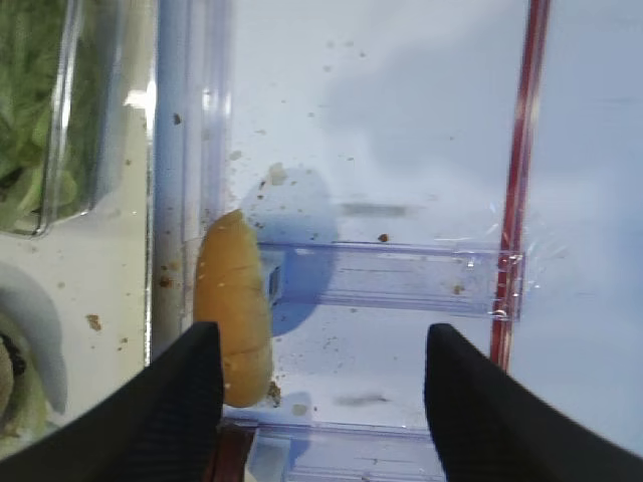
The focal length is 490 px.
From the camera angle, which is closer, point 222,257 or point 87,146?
point 222,257

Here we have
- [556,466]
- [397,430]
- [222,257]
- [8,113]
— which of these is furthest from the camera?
[8,113]

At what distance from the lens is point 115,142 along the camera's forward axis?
0.895ft

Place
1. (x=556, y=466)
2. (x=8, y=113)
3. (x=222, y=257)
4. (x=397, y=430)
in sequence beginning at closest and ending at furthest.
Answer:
(x=556, y=466) < (x=397, y=430) < (x=222, y=257) < (x=8, y=113)

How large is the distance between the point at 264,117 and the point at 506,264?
0.155 m

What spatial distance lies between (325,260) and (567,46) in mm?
168

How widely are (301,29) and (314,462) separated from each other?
0.246 metres

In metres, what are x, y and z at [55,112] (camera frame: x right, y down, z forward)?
(-0.122, -0.051, 0.225)

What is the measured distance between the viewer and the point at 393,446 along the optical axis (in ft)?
0.327

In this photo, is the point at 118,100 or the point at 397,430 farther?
the point at 118,100

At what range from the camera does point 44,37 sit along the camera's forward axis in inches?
9.23

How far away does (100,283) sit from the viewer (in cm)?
28.4

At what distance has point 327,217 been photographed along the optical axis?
27.3 cm

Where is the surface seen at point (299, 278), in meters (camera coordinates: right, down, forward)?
(-0.014, 0.030, 0.279)

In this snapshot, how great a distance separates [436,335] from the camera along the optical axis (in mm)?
114

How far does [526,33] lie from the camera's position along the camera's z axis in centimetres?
25.4

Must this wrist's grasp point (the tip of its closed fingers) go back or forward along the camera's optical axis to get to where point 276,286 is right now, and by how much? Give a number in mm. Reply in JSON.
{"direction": "forward", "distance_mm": 145}

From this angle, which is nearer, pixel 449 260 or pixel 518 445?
pixel 518 445

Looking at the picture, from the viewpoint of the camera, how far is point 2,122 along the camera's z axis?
25.5 centimetres

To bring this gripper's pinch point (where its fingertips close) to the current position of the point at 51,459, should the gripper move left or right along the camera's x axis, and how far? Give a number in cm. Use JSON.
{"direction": "left", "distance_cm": 3.6}

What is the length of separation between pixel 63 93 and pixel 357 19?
148 millimetres

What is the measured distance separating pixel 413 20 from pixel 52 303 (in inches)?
10.08

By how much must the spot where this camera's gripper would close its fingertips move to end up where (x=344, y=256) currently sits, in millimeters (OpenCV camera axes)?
(11, -16, 156)

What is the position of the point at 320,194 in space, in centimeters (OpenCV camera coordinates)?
(-0.2, -1.8, 27.2)

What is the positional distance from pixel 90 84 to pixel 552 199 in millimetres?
248

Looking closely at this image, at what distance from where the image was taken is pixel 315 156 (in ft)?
0.883

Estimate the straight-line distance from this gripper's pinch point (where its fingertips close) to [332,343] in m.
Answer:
0.167
